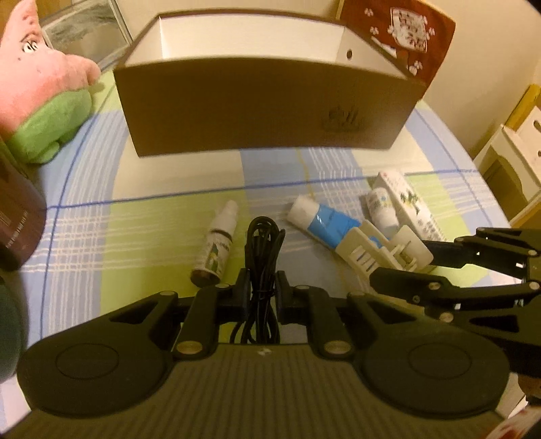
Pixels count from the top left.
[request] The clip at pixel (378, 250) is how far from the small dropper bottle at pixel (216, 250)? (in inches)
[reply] 4.9 in
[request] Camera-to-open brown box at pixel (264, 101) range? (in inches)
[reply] 9.2 in
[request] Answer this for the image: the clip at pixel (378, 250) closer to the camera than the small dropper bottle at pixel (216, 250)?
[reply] yes
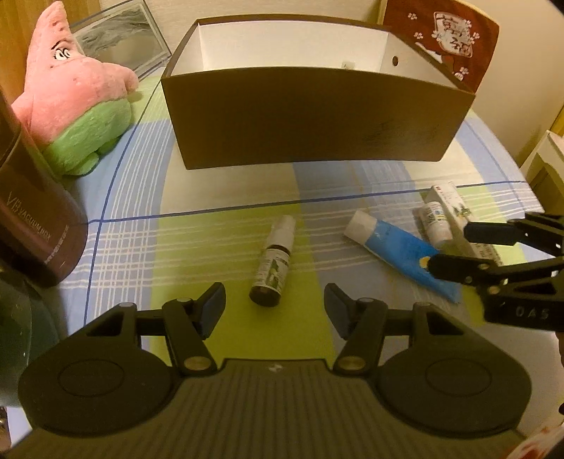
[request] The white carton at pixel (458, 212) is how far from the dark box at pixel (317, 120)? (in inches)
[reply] 7.2 in
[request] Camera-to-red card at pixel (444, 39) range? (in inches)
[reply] 12.6 in
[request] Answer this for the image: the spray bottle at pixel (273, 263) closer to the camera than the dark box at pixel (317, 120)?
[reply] yes
